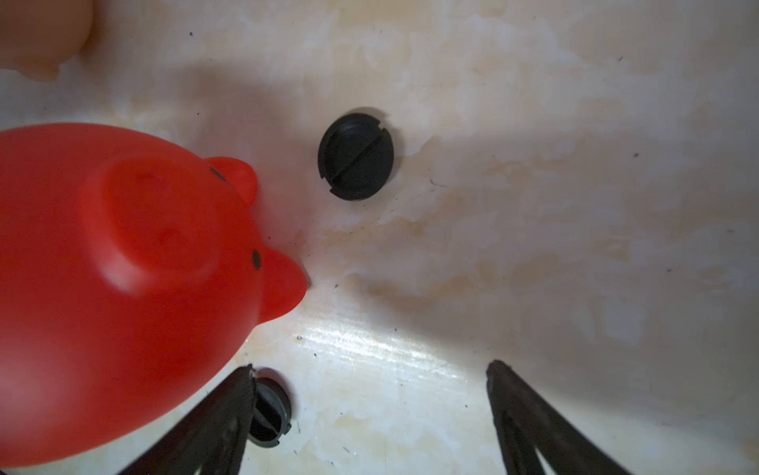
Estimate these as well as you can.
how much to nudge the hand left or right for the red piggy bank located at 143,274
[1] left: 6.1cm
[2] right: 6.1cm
[1]
